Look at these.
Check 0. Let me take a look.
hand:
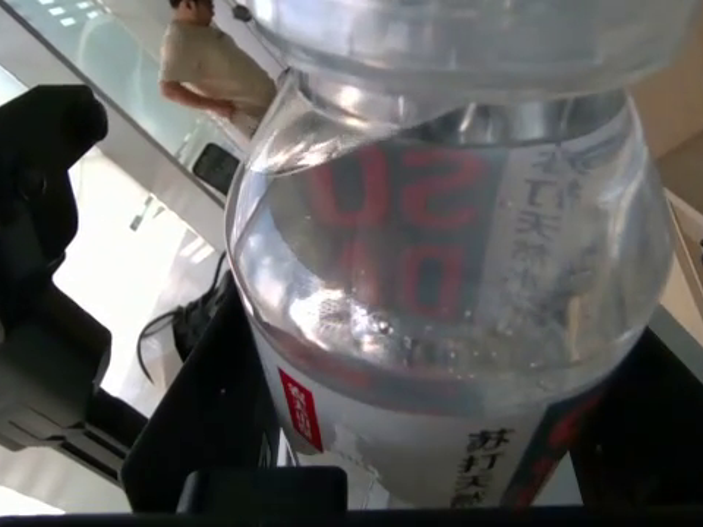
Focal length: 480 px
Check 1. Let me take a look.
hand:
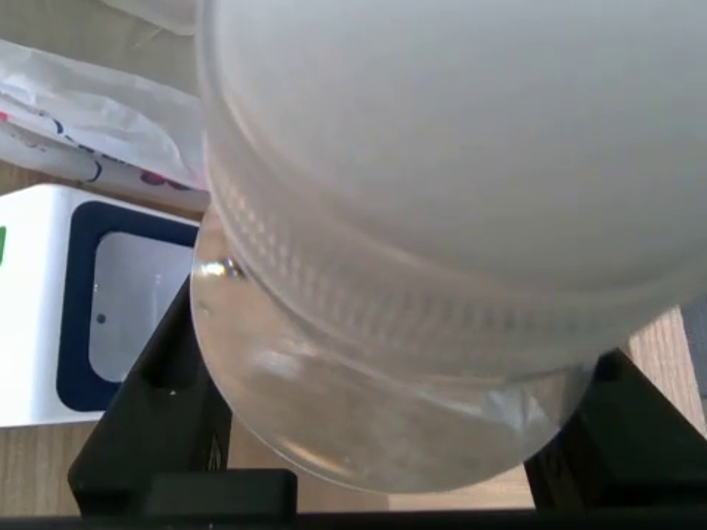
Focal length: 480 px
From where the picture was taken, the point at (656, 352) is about twenty-five centimetres away.
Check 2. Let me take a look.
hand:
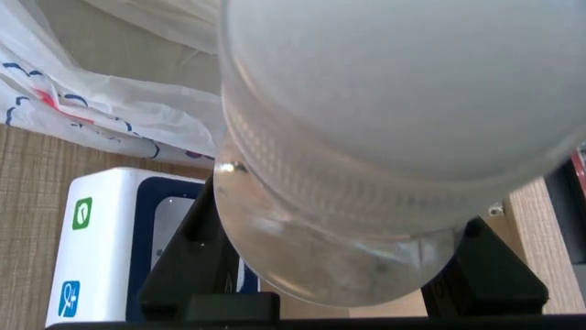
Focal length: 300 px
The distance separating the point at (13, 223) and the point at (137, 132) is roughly eight centimetres.
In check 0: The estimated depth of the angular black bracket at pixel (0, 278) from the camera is twenty centimetres.
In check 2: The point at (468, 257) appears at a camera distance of seven centimetres.
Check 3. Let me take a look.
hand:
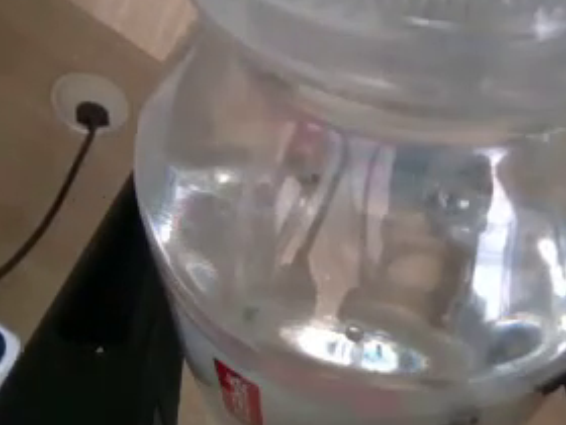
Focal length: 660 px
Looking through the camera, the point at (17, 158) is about forty-four centimetres away.
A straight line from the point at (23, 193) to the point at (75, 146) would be five centimetres long.
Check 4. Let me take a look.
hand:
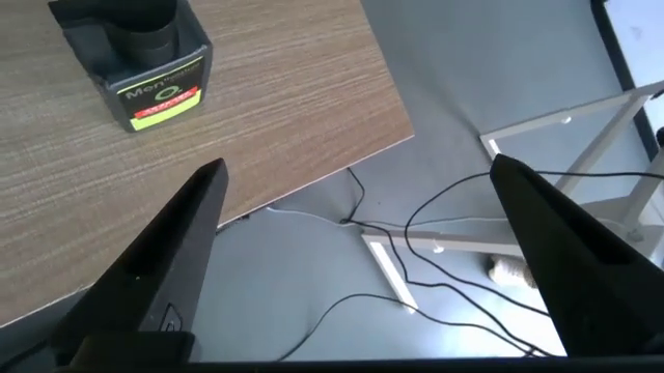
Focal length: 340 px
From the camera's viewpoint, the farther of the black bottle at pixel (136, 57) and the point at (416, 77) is the point at (416, 77).
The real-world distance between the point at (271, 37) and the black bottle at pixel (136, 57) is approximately seventeen centimetres.
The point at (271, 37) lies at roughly thirty-one centimetres from the camera.
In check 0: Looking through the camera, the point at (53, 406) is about twenty-five centimetres away.
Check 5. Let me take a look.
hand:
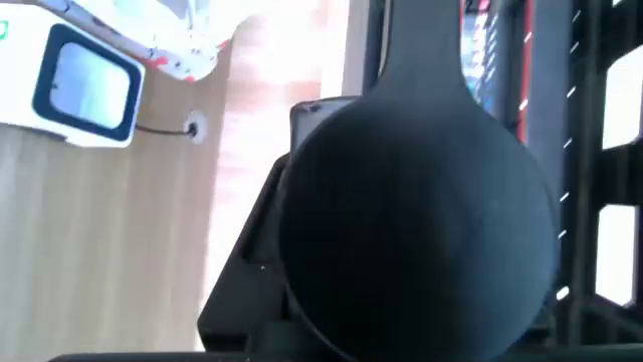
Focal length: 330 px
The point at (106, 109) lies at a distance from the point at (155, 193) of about nineteen centimetres.
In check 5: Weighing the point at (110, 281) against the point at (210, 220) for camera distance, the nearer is the point at (110, 281).
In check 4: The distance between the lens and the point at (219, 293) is ninety centimetres.
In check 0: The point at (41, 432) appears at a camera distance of twenty-six centimetres.
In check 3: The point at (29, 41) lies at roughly forty-nine centimetres from the camera.
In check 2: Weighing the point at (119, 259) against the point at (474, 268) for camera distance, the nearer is the point at (474, 268).
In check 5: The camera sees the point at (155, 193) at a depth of forty-nine centimetres.
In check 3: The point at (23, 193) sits forty-three centimetres from the camera.
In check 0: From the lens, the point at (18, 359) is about twenty-three centimetres away.
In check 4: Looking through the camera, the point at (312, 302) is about one hundred one centimetres away.
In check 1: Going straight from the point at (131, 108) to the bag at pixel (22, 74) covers five centimetres.
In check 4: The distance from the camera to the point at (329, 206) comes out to one hundred five centimetres.
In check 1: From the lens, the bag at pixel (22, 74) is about seventeen centimetres away.
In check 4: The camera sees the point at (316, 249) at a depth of one hundred four centimetres.
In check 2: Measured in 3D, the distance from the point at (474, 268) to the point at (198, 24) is twenty-nine centimetres.
